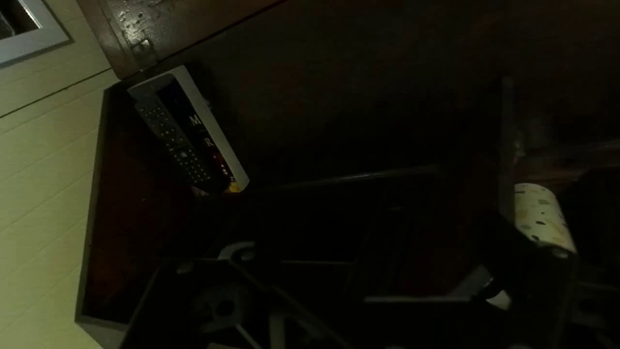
Operator: Does the camera see the spot at column 117, row 32 from a shorter distance than the spot at column 62, row 277?
Robot: Yes.
Operator: quick check: the spot at column 285, row 73 or the spot at column 230, row 161 closer to cam?
Robot: The closer one is the spot at column 285, row 73.
Operator: For this photo, is the spot at column 271, row 87 or the spot at column 31, row 228 closer to the camera?
Robot: The nearer one is the spot at column 271, row 87.
Operator: depth of the spot at column 181, row 136
Robot: Maybe 48.2 centimetres.
Operator: How much is the distance from the spot at column 31, row 228 to the spot at column 62, row 277?
Robot: 13.0 centimetres or so.
